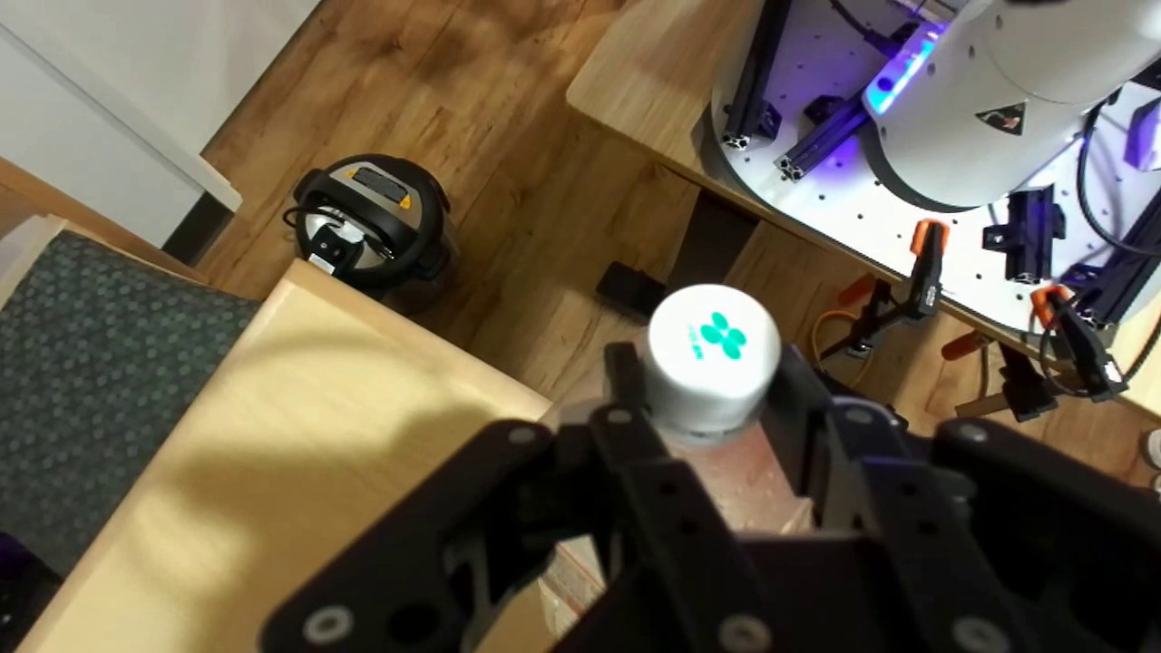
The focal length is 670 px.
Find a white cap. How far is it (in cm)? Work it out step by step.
Pixel: (712, 353)
Edges: (686, 436), (729, 286)
Span in pixels = sqrt((729 - 686)^2 + (436 - 286)^2) = 156 px
Real span ≈ 3.7 cm
Depth = focal length * real span / span in pixels = 670 * 3.7 / 156 = 15.9 cm
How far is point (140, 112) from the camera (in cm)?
121.6
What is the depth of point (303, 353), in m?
0.643
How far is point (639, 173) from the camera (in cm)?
153.8
